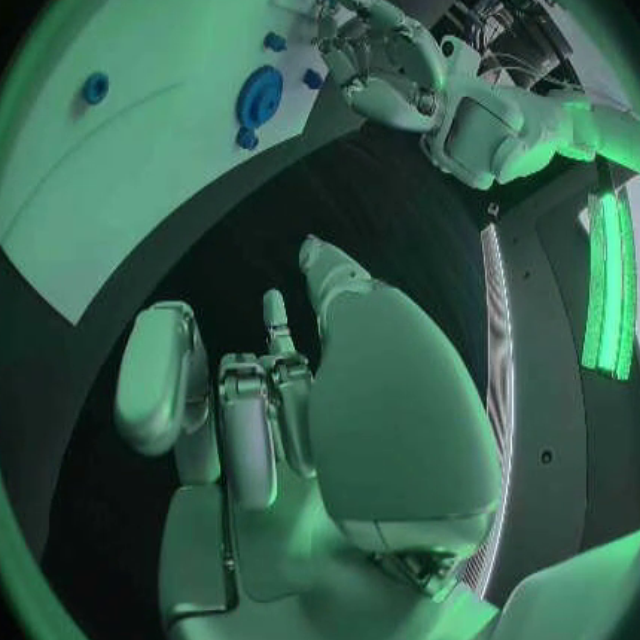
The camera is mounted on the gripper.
farther from lens, the spot at [170, 180] or the spot at [198, 171]: The spot at [198, 171].
the spot at [228, 137] or the spot at [176, 256] farther away: The spot at [176, 256].
Euclidean distance the spot at [188, 168] to the spot at [228, 137]: 2 inches.
